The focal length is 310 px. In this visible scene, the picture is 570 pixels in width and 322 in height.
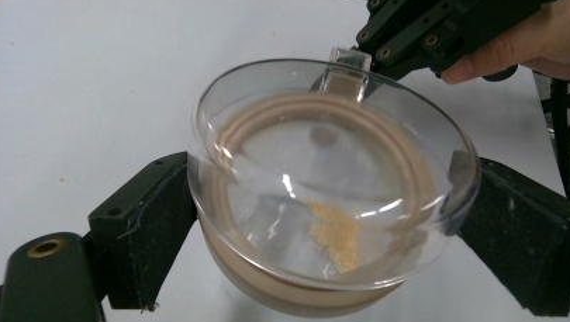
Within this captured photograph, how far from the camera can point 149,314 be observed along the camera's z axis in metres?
0.153

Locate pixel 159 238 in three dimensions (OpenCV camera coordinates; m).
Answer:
(-0.031, 0.019, 0.075)

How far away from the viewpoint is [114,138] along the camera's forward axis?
0.208 meters

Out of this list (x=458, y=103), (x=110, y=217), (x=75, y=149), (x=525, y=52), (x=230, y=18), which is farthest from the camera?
(x=230, y=18)

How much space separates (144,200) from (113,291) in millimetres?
22

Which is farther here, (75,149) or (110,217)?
(75,149)

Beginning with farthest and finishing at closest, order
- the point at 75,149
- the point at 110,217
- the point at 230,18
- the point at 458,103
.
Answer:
the point at 230,18 > the point at 458,103 > the point at 75,149 > the point at 110,217

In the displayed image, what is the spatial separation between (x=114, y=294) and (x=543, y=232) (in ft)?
0.314

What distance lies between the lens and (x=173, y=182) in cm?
8.2

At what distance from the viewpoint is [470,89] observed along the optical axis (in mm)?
274

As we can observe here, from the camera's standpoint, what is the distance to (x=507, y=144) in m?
0.242

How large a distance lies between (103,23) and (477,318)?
1.180ft

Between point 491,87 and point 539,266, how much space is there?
0.268 m

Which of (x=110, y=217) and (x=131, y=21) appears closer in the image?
(x=110, y=217)

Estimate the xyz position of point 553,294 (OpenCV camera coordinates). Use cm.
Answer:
(5.9, 2.9, 6.5)

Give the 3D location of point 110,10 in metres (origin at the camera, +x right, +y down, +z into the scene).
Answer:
(-0.162, -0.140, 0.284)

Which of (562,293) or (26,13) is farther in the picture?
(26,13)

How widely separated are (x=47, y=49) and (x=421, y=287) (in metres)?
0.326

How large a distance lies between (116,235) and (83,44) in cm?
26.0

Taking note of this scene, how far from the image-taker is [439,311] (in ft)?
0.551

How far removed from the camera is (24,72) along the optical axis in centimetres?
23.2

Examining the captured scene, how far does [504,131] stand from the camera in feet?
0.820

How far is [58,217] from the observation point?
17.5 centimetres
